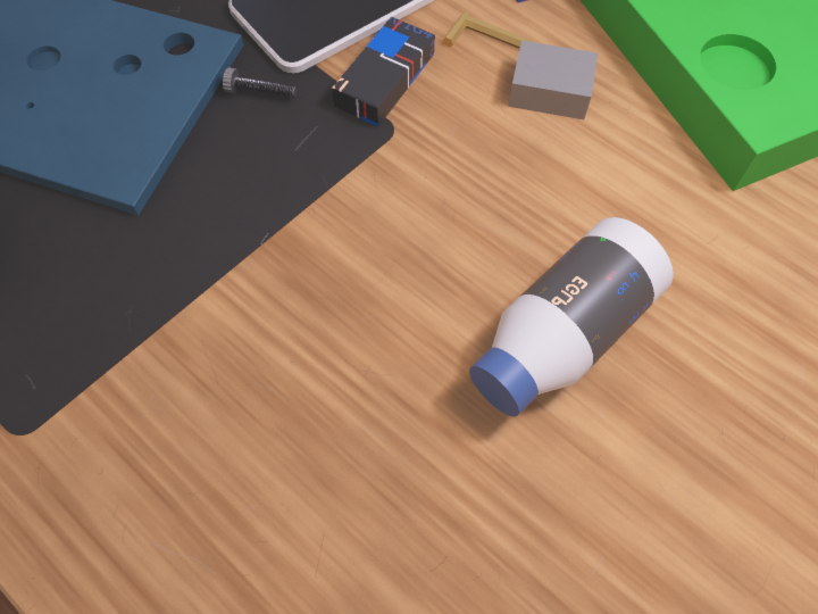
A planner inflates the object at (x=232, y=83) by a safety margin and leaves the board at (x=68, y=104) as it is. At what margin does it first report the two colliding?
Approx. 6 millimetres.
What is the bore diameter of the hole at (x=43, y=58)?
Approx. 20 millimetres.
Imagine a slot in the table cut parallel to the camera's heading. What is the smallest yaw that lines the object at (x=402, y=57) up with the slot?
Approx. 29 deg.
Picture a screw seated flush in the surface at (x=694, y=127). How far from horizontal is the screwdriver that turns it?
Approx. 0 deg.
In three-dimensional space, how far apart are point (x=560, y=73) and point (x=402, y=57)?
Approx. 92 millimetres.
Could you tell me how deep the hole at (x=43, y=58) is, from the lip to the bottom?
Approx. 4 millimetres.
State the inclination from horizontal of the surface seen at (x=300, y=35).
Approx. 0 deg.
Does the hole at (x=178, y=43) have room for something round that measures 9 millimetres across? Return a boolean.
True
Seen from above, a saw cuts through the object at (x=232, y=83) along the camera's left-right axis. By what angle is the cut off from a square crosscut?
Approx. 78 deg.
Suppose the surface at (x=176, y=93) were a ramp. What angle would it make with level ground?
Approx. 0 deg.
